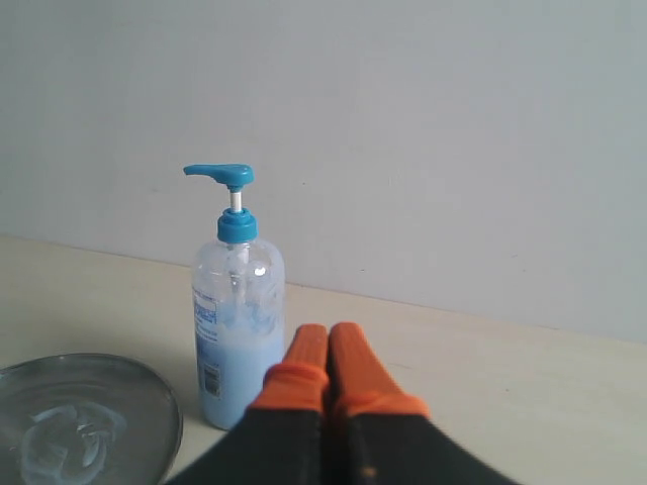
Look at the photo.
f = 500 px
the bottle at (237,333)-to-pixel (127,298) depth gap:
252 millimetres
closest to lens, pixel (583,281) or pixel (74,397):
pixel (74,397)
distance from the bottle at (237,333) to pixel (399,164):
309 millimetres
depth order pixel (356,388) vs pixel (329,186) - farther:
pixel (329,186)
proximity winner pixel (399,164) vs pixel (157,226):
pixel (399,164)
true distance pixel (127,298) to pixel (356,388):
674 millimetres
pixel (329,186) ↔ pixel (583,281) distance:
345 millimetres
